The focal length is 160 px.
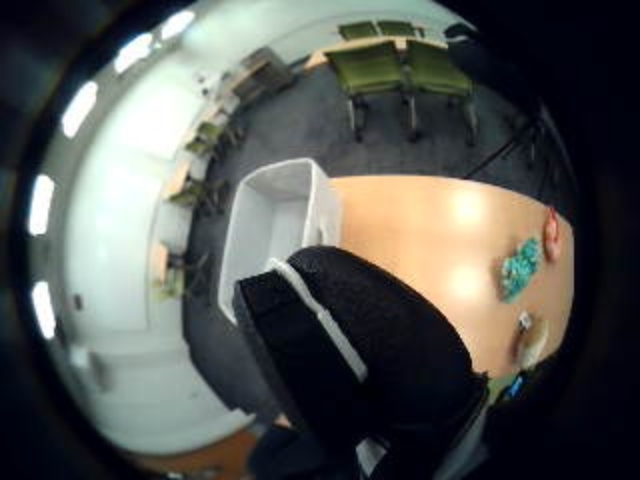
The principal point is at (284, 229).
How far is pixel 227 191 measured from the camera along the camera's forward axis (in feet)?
6.93

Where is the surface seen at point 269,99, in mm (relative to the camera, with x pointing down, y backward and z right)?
(-2425, -2302, -288)

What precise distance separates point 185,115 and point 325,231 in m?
3.40

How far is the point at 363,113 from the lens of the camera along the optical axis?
119.2 cm

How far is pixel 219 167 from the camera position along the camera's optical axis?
2456mm

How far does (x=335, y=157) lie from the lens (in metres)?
1.28

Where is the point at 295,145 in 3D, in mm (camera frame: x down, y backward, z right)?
(-955, -1602, 117)

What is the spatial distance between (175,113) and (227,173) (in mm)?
1657

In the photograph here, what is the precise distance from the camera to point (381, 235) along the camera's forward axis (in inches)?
12.84

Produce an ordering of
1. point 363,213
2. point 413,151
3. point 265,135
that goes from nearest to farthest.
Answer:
point 363,213 < point 413,151 < point 265,135

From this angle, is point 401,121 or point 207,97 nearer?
point 401,121

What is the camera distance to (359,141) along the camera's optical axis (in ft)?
3.81

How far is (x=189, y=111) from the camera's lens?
214.2 cm

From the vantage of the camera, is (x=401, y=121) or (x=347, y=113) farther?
(x=347, y=113)

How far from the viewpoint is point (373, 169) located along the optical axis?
3.497ft

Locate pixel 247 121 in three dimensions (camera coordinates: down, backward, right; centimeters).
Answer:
(-200.8, -243.3, -69.0)

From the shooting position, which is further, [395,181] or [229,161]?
[229,161]

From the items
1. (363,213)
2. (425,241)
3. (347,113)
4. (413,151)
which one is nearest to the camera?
(425,241)

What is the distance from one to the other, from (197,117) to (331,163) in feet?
9.24

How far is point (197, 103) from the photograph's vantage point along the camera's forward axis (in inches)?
87.33

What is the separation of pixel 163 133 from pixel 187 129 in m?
0.47

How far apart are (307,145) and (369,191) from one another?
1.40 meters

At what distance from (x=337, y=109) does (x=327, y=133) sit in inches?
15.54
